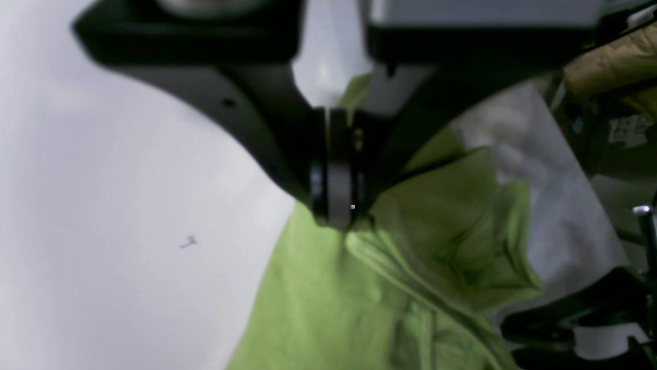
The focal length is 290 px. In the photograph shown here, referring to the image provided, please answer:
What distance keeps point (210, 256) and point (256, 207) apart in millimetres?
31

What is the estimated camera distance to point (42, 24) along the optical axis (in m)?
0.109

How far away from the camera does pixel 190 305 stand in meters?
0.136

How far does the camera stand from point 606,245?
14.86 inches

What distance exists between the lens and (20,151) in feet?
0.350

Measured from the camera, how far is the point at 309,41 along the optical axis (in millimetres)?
165

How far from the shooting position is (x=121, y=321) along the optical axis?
0.404ft

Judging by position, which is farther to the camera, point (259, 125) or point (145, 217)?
point (145, 217)

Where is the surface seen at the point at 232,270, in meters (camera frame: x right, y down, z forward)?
(-0.048, 0.043, 0.145)

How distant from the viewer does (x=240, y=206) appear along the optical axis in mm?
146

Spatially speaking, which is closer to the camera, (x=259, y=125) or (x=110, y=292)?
(x=259, y=125)

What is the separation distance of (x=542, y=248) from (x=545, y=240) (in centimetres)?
1.0

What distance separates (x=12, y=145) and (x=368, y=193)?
129 millimetres

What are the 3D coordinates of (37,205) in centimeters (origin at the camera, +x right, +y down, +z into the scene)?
(-10.8, 0.7, 10.9)

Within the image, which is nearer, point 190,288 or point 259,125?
point 259,125

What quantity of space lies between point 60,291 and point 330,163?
117mm

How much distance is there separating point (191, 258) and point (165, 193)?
32mm

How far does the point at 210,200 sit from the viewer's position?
13.9cm

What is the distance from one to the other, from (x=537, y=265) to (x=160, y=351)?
32.4cm

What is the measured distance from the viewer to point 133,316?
4.93 inches

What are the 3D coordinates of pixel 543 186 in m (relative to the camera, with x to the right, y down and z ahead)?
(0.215, 0.001, 0.293)
